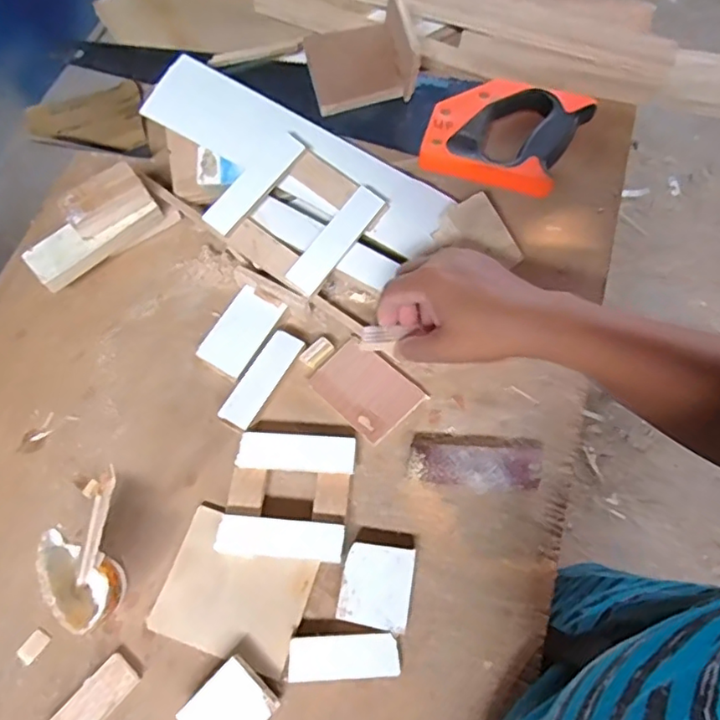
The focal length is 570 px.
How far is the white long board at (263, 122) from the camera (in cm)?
51.9
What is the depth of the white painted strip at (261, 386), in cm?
46.4
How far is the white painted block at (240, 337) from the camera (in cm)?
48.5
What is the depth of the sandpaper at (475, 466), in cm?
43.7
